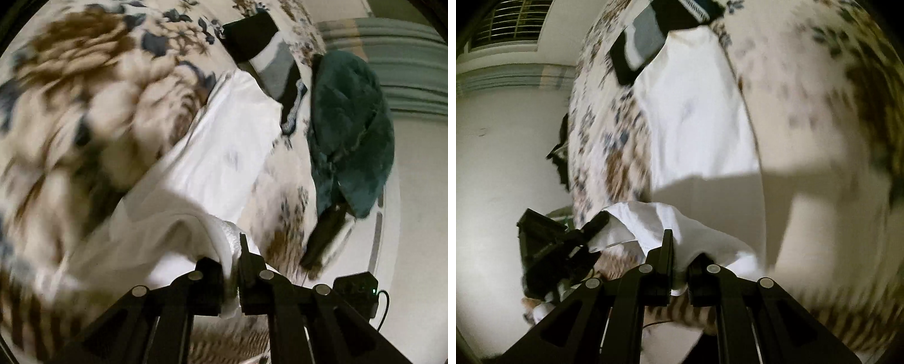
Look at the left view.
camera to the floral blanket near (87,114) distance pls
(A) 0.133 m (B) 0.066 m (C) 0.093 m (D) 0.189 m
A
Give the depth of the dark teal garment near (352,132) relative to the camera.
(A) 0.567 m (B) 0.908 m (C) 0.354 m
A
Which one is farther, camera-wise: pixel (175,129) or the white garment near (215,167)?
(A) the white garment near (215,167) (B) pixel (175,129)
A
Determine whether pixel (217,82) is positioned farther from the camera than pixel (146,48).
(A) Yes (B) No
A
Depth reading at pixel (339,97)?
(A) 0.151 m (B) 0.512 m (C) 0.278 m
B
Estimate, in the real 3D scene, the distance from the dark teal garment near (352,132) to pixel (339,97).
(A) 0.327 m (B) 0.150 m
B
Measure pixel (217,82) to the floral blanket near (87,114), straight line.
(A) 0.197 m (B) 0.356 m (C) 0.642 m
A
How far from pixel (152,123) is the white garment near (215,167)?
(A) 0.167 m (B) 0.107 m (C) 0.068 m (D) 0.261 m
B
